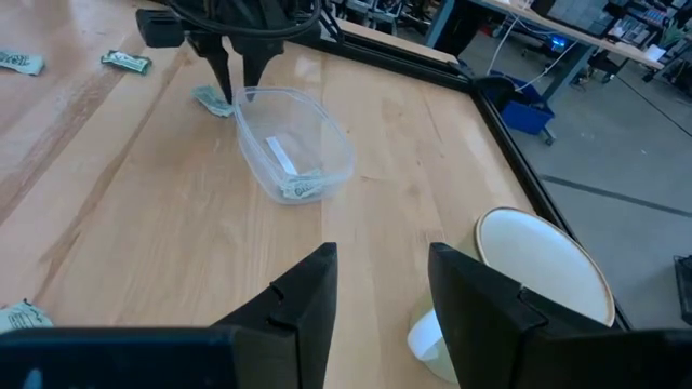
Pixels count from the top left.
**Let me know the depth of the spot at 128,222. Report lengths in m.**
about 0.275 metres

**what depth is the spot at 69,109 at
Report lengths in m.**
about 0.335 metres

**From where this photo was taken, how far away is the spot at 31,118? Report lengths in m.**
about 0.313 metres

